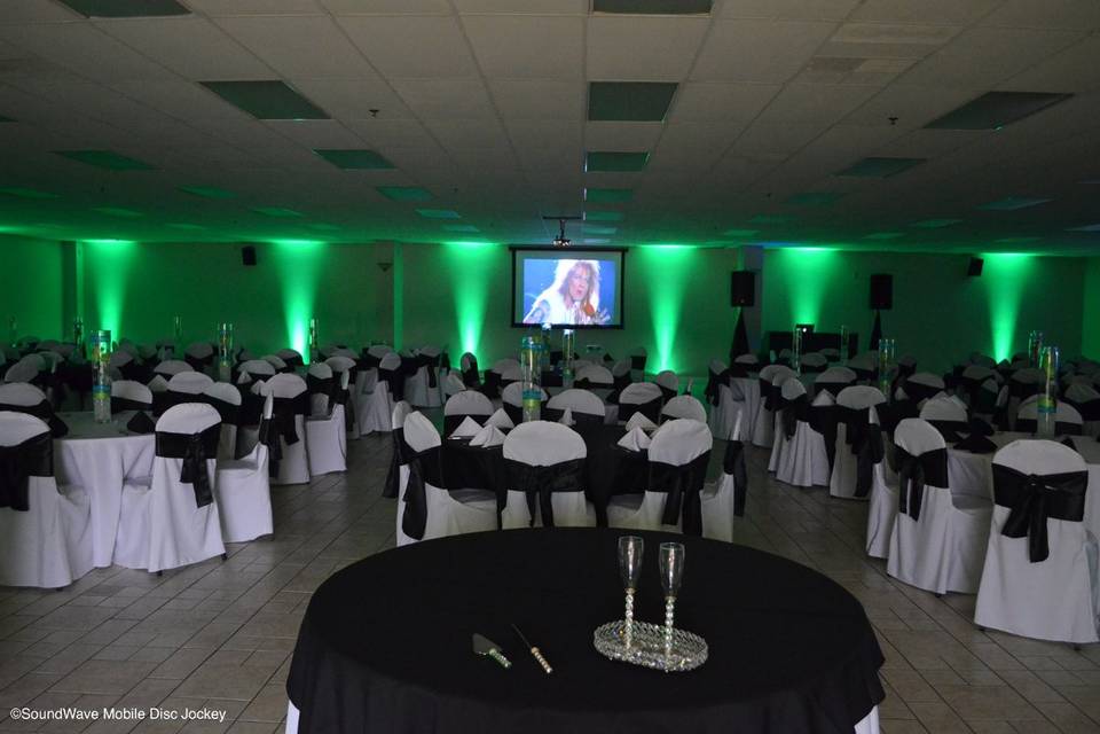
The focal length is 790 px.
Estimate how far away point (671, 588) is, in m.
1.725
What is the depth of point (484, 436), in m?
4.617
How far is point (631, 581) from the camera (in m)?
1.746
